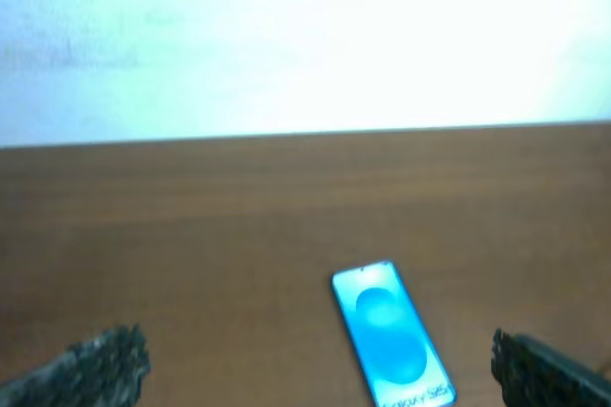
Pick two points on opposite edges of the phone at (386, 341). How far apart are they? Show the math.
Actual size ≈ 7.4 cm
Endpoints: (358, 353), (424, 327)
Size in the image = √((424 - 358)² + (353 - 327)²) = 71 px
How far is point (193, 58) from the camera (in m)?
0.467
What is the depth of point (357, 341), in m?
0.381
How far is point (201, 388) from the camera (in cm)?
35.0
